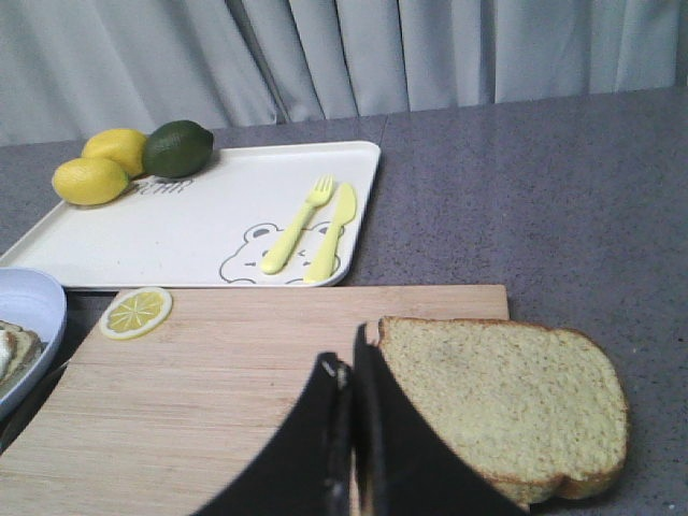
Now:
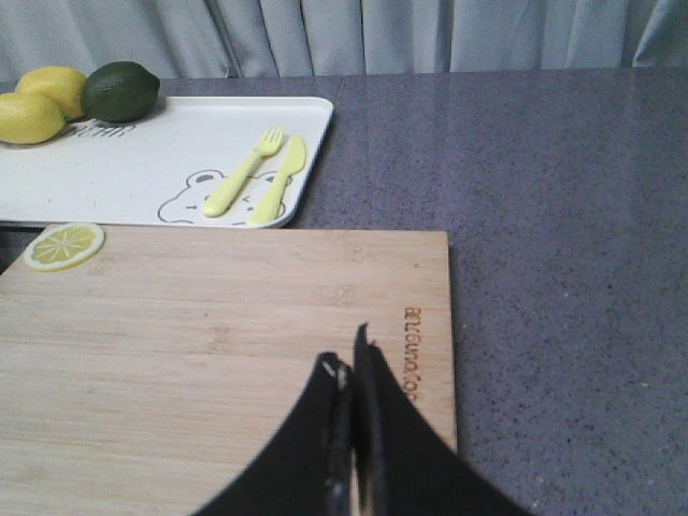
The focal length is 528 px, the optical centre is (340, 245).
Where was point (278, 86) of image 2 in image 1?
[325, 130]
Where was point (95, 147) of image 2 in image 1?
[157, 205]
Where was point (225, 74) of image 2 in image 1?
[273, 121]
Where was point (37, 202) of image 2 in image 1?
[107, 266]
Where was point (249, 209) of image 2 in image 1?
[306, 263]
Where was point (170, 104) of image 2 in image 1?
[224, 157]
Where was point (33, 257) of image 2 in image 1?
[109, 326]
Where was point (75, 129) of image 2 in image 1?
[138, 186]
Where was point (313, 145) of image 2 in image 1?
[362, 192]
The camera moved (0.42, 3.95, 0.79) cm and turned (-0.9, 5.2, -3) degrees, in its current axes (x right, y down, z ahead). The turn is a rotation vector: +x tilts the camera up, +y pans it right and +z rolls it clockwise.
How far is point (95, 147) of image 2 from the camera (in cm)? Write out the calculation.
Match in image 1: (157, 205)
Lens distortion: small
Without the rotation = (157, 205) rotated by (0.9, -5.2, 3) degrees = (104, 184)
Disparity in y = 184 − 147 = 37 px
Pixels from centre = 184 − 245 = -61 px
Depth = (focal length × move down − pixels from centre × move ahead) ÷ disparity = (528 × 3.95 − (-61) × 0.79) ÷ 37 = (2085.6 − (-48.19)) ÷ 37 = 2133.79 ÷ 37 = 57.7 cm
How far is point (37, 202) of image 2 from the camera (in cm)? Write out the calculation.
Match in image 1: (107, 266)
Lens distortion: small
Without the rotation = (107, 266) rotated by (0.9, -5.2, 3) degrees = (47, 244)
Disparity in y = 244 − 202 = 42 px
Pixels from centre = 244 − 245 = -1 px
Depth = (focal length × move down − pixels from centre × move ahead) ÷ disparity = (528 × 3.95 − (-1) × 0.79) ÷ 42 = (2085.6 − (-0.79)) ÷ 42 = 2086.39 ÷ 42 = 49.7 cm
